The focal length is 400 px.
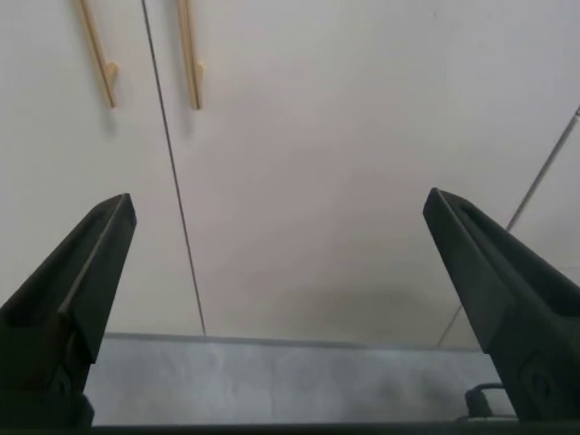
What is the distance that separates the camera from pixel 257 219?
0.488 meters

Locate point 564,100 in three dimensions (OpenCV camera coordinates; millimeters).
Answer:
(256, -109, 389)

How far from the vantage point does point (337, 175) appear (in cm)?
44.4

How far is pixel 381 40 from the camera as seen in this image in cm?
34.0

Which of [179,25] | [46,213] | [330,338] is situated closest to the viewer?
[179,25]

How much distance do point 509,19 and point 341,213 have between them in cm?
24.5

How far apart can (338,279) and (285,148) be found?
244mm

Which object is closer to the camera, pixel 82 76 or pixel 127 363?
pixel 82 76

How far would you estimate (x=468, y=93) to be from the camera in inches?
14.96

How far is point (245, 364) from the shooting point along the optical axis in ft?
2.624

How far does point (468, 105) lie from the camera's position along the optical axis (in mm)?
388

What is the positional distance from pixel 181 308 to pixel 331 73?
1.470ft

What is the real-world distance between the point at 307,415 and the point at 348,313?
241 mm

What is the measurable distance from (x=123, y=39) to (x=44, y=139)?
155mm

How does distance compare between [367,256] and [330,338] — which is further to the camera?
[330,338]

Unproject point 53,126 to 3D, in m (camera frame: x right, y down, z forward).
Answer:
(-0.246, -0.095, 0.386)

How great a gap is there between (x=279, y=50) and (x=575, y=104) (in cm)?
28.5

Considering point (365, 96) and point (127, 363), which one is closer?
point (365, 96)

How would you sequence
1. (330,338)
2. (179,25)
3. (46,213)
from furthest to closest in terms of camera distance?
(330,338), (46,213), (179,25)

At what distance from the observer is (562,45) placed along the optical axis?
0.352 m

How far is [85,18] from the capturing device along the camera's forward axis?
0.997ft

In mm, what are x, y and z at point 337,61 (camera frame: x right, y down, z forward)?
(41, -138, 352)

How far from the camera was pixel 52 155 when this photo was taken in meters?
0.411
